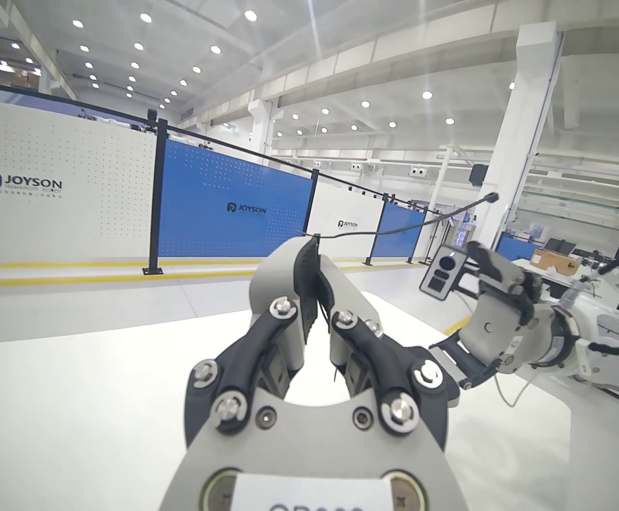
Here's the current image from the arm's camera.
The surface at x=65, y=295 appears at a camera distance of 135.1 cm.
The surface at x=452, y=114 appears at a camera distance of 489.7 cm.
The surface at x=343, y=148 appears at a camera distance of 587.3 cm.
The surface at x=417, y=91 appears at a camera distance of 478.0 cm.
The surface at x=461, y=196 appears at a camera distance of 498.1 cm.
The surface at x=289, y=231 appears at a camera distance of 252.0 cm.
